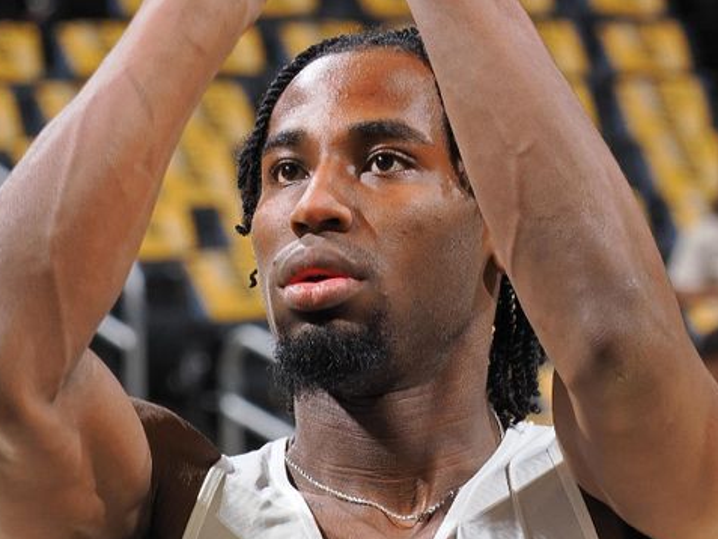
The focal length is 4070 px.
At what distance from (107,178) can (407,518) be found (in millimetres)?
863

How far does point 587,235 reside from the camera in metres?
4.05

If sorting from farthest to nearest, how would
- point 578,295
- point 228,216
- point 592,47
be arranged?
point 592,47 → point 228,216 → point 578,295

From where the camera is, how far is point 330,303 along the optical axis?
14.7 feet

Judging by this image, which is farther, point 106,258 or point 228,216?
point 228,216

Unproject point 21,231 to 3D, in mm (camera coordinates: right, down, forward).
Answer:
(-335, -38, 4047)

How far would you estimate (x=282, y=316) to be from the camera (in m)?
4.52

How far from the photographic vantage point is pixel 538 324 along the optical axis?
409cm

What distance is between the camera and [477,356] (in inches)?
197

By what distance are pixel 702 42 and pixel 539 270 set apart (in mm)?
19408

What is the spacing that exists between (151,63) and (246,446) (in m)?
11.8

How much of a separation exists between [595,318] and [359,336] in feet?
1.96

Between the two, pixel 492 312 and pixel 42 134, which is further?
pixel 492 312

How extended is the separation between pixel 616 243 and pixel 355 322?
21.7 inches

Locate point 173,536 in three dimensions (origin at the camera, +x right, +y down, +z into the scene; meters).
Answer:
(-0.21, 0.30, 4.59)

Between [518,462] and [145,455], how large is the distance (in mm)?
499

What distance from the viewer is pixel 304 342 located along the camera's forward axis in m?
4.51

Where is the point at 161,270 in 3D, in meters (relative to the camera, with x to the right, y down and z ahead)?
(-0.82, 0.00, 16.85)

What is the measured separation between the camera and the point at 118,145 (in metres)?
4.11

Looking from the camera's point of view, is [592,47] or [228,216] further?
[592,47]

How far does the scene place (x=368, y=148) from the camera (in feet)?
15.5

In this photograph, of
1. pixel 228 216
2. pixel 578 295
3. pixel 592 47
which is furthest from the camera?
pixel 592 47

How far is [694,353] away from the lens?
4111 mm
